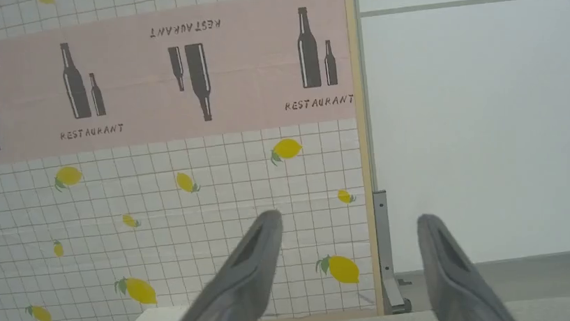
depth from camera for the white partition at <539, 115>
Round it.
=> Around 87 cm
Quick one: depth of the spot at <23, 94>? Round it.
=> Around 93 cm
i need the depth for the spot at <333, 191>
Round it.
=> Around 83 cm
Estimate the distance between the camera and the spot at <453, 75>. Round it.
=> Around 90 cm
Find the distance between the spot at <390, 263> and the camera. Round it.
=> Around 99 cm
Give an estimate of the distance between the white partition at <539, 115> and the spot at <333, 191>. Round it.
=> Around 62 cm
